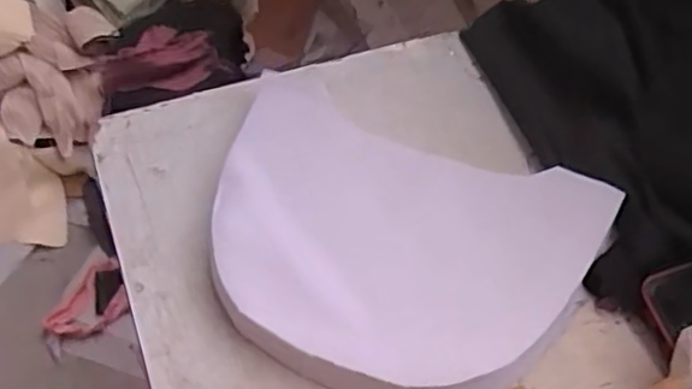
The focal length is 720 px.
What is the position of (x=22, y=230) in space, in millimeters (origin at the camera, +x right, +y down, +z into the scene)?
(-440, 52, 1016)

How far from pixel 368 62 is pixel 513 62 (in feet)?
0.406

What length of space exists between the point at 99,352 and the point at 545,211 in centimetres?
64.5

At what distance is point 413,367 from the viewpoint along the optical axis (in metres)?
0.428

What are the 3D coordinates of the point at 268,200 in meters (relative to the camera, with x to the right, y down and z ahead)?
(-0.051, 0.005, 0.493)

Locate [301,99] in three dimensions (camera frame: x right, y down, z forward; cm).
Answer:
(-3.1, -7.0, 54.6)

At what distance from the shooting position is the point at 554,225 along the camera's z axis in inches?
19.24

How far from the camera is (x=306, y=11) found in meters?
1.302

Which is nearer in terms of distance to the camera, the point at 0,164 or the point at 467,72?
the point at 467,72

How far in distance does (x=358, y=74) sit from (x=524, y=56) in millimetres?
142

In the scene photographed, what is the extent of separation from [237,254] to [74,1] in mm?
709

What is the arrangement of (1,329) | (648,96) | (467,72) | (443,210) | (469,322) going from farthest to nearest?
(1,329), (467,72), (648,96), (443,210), (469,322)

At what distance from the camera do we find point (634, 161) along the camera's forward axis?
0.526 m

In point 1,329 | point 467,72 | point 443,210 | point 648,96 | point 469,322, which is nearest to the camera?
point 469,322

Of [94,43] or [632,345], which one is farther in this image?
[94,43]

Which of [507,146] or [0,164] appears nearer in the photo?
[507,146]

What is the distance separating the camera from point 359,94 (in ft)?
1.985

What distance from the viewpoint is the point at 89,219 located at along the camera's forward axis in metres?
1.023

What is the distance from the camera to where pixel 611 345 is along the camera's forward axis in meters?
0.472

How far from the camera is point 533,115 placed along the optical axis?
22.82 inches

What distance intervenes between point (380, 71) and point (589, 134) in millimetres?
184

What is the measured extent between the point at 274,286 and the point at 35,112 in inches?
26.69

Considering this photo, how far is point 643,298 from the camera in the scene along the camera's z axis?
47.2 cm
